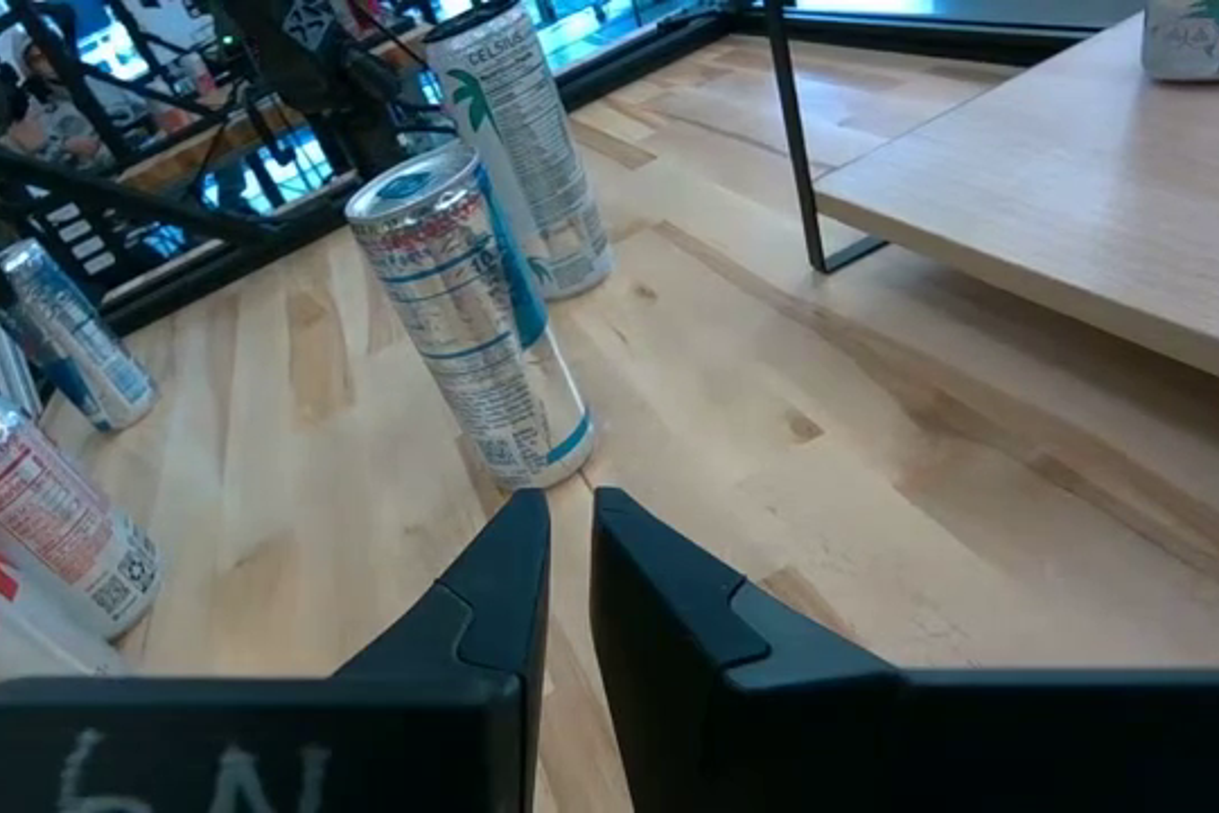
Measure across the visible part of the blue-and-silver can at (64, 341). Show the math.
Physical size ≈ 5.3 cm
Opposite edges: (37, 365), (96, 313)
Size in the image = sqrt((96 - 37)^2 + (365 - 313)^2) = 79 px
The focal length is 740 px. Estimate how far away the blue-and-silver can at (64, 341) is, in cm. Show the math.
Distance = focal length * physical size / size in the image = 740 * 5.3 / 79 = 49.6 cm
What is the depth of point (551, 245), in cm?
41.4
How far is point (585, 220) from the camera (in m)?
0.41
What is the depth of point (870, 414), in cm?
26.1
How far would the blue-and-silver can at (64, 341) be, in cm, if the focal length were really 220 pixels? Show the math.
Distance = focal length * physical size / size in the image = 220 * 5.3 / 79 = 14.8 cm
